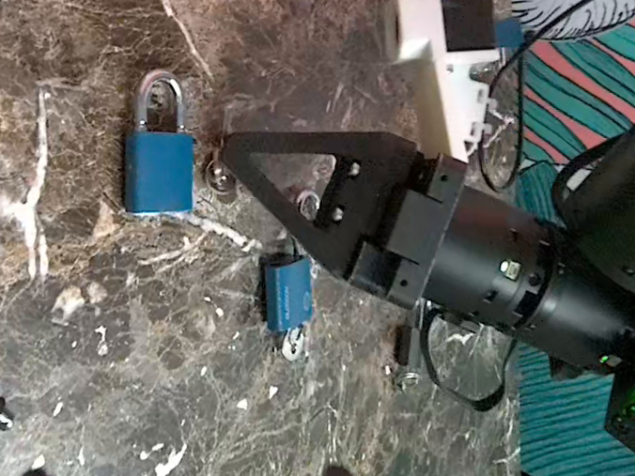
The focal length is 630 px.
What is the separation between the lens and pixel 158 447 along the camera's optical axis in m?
0.310

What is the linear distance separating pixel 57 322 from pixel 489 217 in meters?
0.199

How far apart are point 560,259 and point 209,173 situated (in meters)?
0.167

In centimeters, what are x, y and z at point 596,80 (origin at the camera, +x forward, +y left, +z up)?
(78.6, -30.8, 17.4)

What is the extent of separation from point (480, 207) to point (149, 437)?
185mm

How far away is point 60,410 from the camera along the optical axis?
10.19 inches

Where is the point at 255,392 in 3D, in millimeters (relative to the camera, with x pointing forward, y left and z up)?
(374, 39, -80)

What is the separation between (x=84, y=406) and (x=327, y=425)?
0.684 ft

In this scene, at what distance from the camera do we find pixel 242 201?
0.354m

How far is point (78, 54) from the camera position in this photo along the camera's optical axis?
0.817 feet

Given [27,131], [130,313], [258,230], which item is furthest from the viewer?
[258,230]

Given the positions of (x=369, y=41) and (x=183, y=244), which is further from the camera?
(x=369, y=41)

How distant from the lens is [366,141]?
29.7 cm

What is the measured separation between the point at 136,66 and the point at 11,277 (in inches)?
4.18

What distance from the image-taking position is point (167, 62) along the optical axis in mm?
295

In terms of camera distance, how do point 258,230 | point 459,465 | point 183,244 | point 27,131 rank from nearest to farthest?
point 27,131 < point 183,244 < point 258,230 < point 459,465

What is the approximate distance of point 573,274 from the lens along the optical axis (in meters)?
0.316

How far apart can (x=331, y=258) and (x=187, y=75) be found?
0.110m

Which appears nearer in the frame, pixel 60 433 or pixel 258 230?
pixel 60 433

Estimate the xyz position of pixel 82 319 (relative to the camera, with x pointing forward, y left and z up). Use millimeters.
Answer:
(264, 102, -33)

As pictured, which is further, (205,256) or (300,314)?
(300,314)

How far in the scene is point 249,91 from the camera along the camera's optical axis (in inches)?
13.82

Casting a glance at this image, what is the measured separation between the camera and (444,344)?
24.14 inches
